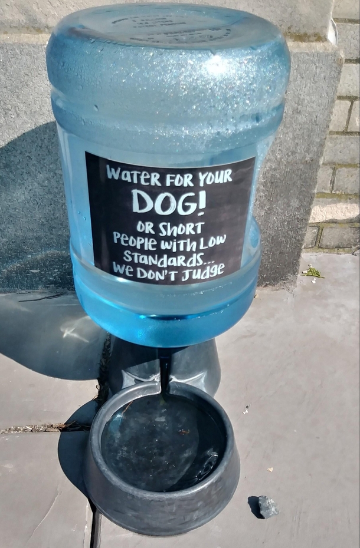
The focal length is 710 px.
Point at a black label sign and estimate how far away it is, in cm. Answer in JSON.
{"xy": [168, 220], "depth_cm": 73.6}
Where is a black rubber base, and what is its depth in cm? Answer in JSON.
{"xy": [162, 458], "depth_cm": 85.0}
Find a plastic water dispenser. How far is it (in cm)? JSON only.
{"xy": [162, 234], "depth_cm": 74.5}
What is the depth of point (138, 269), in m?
0.772
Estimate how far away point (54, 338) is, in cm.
104.9
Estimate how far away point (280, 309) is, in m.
1.148
